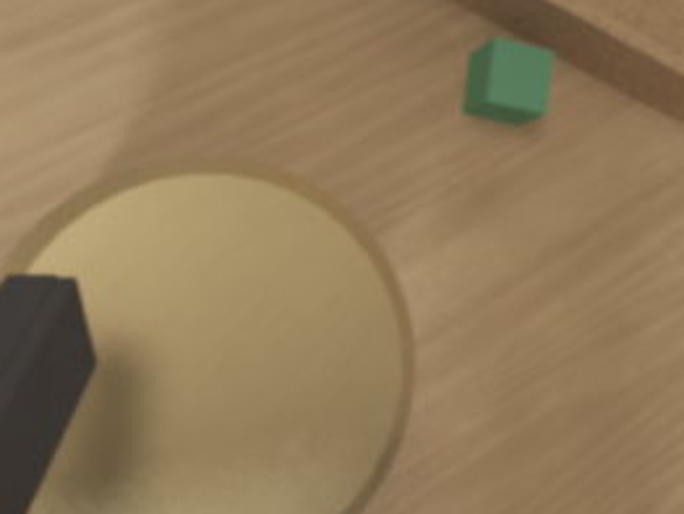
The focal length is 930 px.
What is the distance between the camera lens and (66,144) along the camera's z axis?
0.26m

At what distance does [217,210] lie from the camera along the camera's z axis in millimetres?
161

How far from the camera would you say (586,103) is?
0.30 m

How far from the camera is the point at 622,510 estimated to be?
0.983 ft

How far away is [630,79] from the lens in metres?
0.29

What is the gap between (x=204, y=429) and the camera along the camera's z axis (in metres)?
0.16

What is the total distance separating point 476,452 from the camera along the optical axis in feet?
0.94
